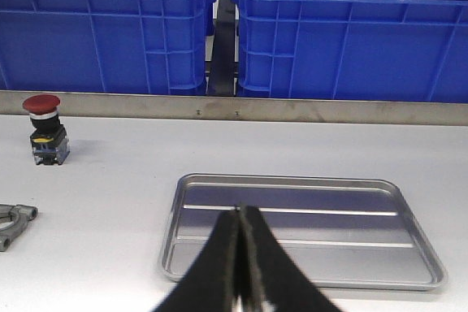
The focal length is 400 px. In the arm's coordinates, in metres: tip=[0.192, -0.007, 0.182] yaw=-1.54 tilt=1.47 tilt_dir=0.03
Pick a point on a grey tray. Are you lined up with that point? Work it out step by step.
Grey tray: at (340, 260)
Where the gripper would land if lowered vertically: below the image
Error right in the image ≈ 0.087 m
Error up in the image ≈ 0.174 m
Image right, in the arm's axes = (cos(yaw), sin(yaw)) = (cos(-1.54), sin(-1.54)) = (0.031, -1.000)
Image up, in the arm's axes = (-sin(yaw), cos(yaw)) = (1.000, 0.031)
Move = error right * image right + error up * image up = 0.087 * (0.031, -1.000) + 0.174 * (1.000, 0.031) = (0.177, -0.082) m
New position = tip + move = (0.192, -0.007) + (0.177, -0.082) = (0.369, -0.089) m
Length of the move = sqrt(0.177^2 + (-0.082)^2) = 0.195 m
Lined up (within 0.02 m)? 0.195 >= 0.02, so no
